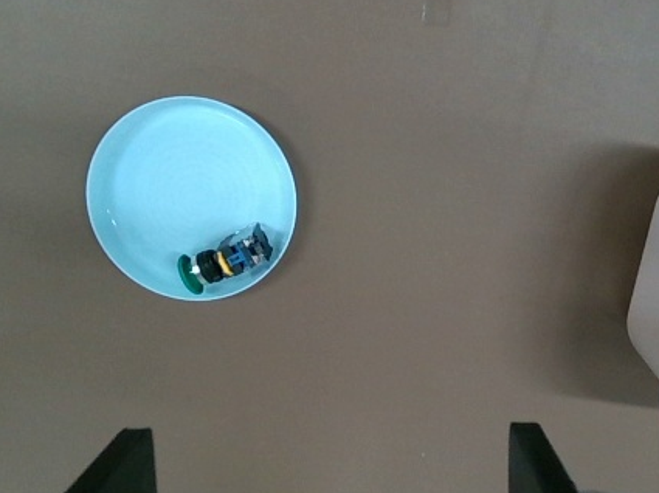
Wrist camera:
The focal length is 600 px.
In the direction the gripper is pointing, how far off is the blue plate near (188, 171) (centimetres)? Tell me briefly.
38.4 centimetres.
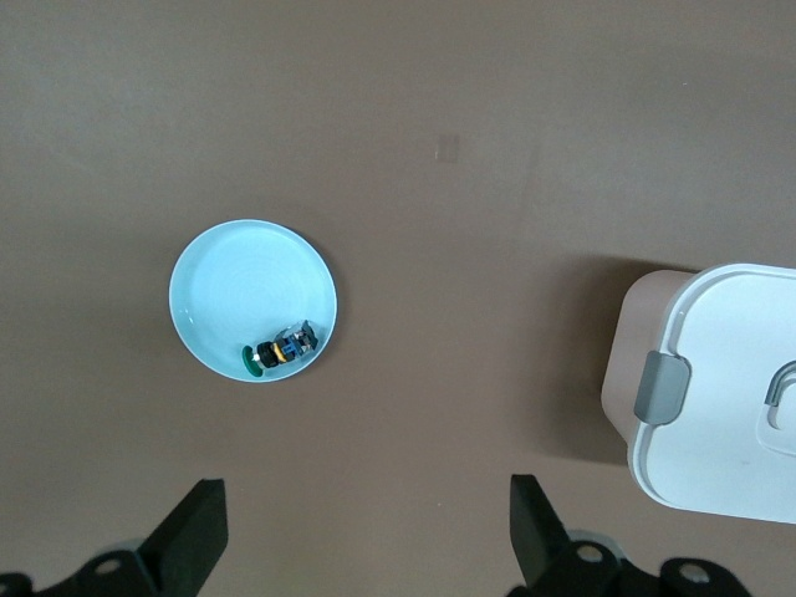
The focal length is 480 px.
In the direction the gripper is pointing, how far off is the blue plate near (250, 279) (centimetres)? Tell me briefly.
38.7 centimetres.
